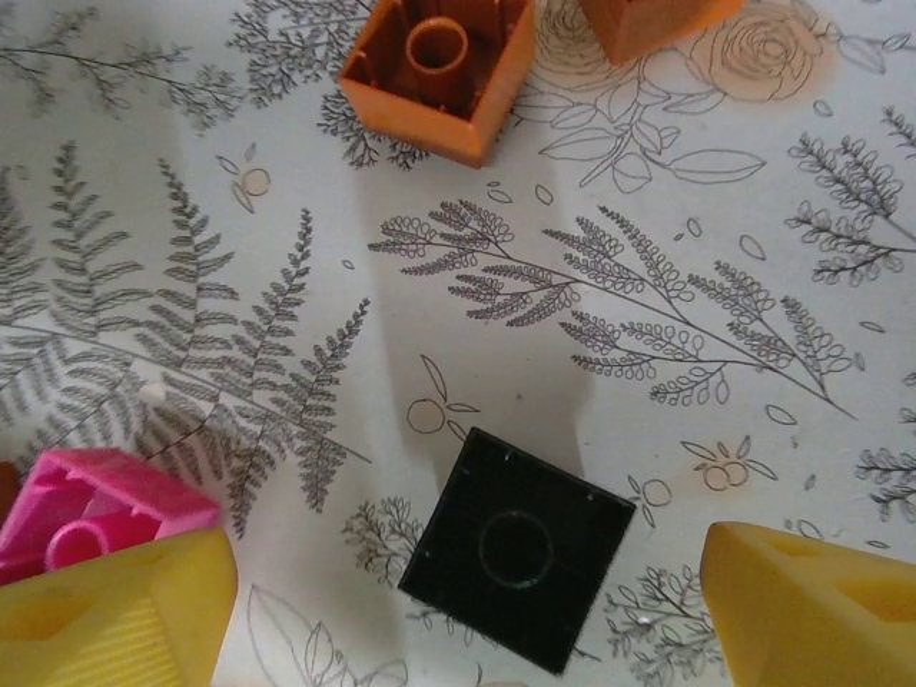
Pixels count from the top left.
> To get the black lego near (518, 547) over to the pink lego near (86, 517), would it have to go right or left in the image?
Left.
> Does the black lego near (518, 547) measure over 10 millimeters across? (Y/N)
Y.
